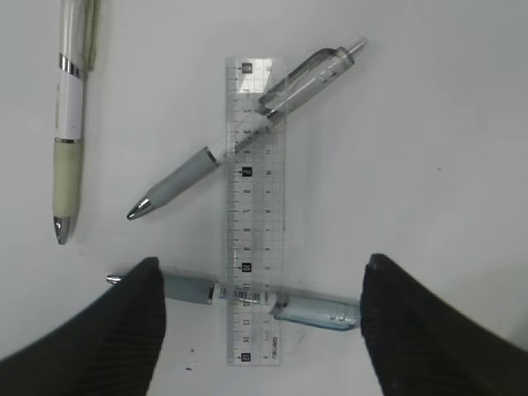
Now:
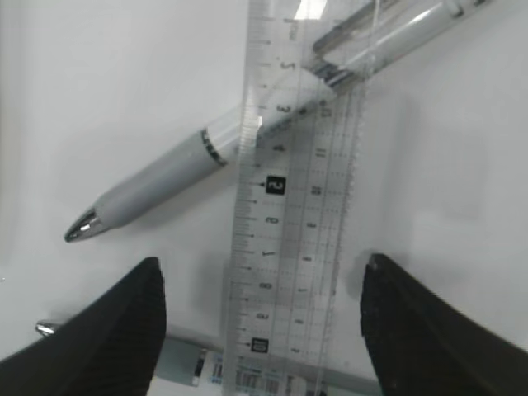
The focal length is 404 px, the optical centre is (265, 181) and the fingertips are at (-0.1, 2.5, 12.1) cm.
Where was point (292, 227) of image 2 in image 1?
[258, 193]
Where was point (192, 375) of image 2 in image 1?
[207, 298]
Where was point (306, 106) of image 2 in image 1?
[258, 130]
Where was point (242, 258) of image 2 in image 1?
[232, 215]
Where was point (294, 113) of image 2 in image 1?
[253, 133]
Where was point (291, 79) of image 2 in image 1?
[249, 117]
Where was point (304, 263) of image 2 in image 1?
[266, 214]
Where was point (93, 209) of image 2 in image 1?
[146, 197]
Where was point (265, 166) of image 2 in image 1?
[240, 161]
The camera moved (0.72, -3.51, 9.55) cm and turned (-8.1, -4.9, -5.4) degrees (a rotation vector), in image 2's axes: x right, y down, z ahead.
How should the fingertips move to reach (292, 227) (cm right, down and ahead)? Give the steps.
In image 1: (258, 193)
Lens distortion: small
Corrected for the turn = (258, 193) rotated by (8.1, 4.9, 5.4) degrees = (294, 137)
Shift in y = 137 - 227 = -90 px
Pixels from centre = 137 - 181 = -44 px
Depth = (focal length * move down - pixels from centre * move ahead) / shift = (404 * (-3.51) - (-44) * 9.55) / (-90) = (-1418.04 - (-420.2)) / (-90) = -997.84 / (-90) = 11.1 cm
Right of the camera = (x - centre x) * depth / focal length = (292 - 265) * 11.1 / 404 = 0.7 cm
Down from the camera = (y - centre y) * depth / focal length = (227 - 181) * 11.1 / 404 = 1.3 cm
From the fingertips = (right, down, depth) - fingertips = (0.7, 1.3, 11.1) - (-0.1, 2.5, 12.1) = (0.8, -1.2, -1.0) cm
Is that point where the fingertips would close? maybe
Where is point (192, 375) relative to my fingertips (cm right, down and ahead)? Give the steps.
In image 1: (207, 298)
Lens distortion: small
Corrected for the turn = (207, 298) rotated by (8.1, 4.9, 5.4) degrees = (235, 233)
Shift in y = 233 - 375 = -142 px
Pixels from centre = 233 - 181 = 52 px
Depth = (focal length * move down - pixels from centre * move ahead) / shift = (404 * (-3.51) - 52 * 9.55) / (-142) = (-1418.04 - 496.6) / (-142) = -1914.64 / (-142) = 13.5 cm
Right of the camera = (x - centre x) * depth / focal length = (192 - 265) * 13.5 / 404 = -2.4 cm
Down from the camera = (y - centre y) * depth / focal length = (375 - 181) * 13.5 / 404 = 6.5 cm
From the fingertips = (right, down, depth) - fingertips = (-2.4, 6.5, 13.5) - (-0.1, 2.5, 12.1) = (-2.3, 4.0, 1.4) cm
Is that point where the fingertips would close? no
